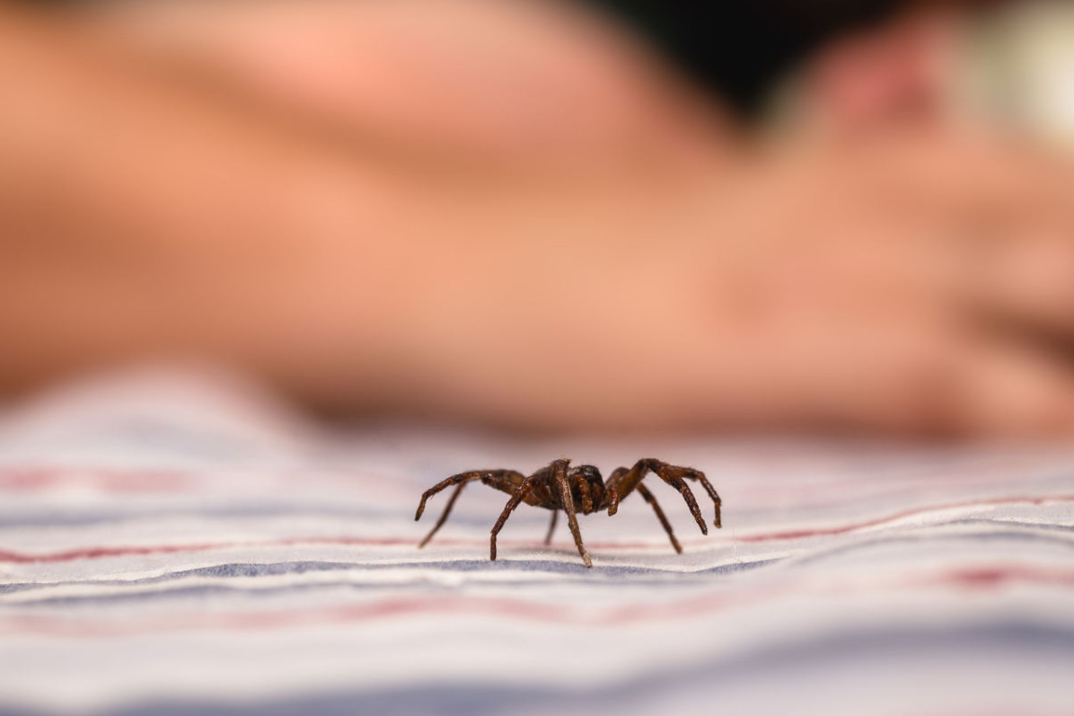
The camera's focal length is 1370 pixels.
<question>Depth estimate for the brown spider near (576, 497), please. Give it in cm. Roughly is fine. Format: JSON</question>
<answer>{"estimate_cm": 18}</answer>
